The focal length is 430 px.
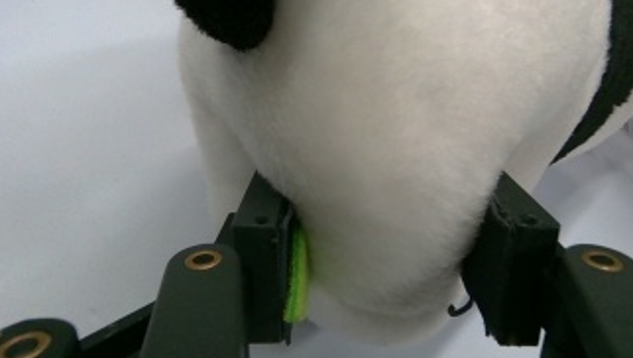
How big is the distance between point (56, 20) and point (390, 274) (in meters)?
0.200

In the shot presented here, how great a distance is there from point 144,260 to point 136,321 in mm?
81

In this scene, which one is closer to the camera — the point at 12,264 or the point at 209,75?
the point at 209,75

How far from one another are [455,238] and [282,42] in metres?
0.053

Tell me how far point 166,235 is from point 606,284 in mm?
133

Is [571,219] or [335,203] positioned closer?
[335,203]

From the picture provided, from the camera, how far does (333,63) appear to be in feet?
0.285

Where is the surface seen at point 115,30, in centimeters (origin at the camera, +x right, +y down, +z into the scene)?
(-9.7, -7.2, 20.8)

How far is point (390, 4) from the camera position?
8.2 cm

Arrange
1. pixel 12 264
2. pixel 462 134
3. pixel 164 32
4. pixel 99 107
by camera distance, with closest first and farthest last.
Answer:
pixel 462 134, pixel 12 264, pixel 99 107, pixel 164 32

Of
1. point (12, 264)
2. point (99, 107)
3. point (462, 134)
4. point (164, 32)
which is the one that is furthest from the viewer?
point (164, 32)

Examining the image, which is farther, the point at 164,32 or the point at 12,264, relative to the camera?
the point at 164,32

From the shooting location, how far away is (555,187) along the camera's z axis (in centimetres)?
23.2

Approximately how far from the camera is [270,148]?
3.34 inches

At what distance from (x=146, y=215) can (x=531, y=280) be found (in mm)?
128

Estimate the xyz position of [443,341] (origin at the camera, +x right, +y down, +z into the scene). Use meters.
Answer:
(0.047, 0.060, 0.158)

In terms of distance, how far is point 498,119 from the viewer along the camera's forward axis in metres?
0.085

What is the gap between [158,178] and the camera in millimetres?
166

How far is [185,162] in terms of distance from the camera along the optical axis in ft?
0.571

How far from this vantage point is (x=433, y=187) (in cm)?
7.5

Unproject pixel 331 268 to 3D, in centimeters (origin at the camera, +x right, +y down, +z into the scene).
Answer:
(0.3, 1.9, 9.3)

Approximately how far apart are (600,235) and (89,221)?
0.239 meters

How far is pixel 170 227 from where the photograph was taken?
15.6cm
